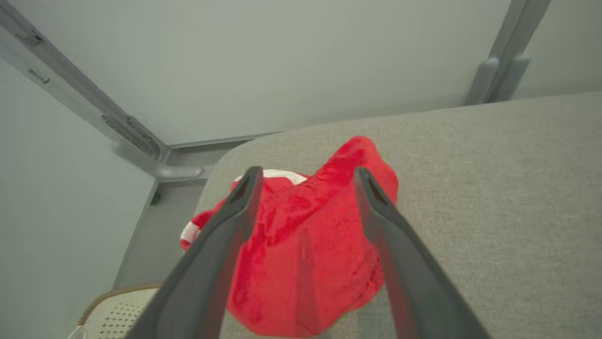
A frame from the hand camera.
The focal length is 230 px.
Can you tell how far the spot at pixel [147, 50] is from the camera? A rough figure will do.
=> Estimated at 20 inches.
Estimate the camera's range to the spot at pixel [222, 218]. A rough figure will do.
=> I'd estimate 3 inches.
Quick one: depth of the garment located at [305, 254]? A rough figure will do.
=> I'd estimate 7 inches.
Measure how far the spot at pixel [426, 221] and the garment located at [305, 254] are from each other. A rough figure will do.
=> approx 5 inches
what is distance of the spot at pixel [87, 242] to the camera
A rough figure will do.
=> 20 inches.
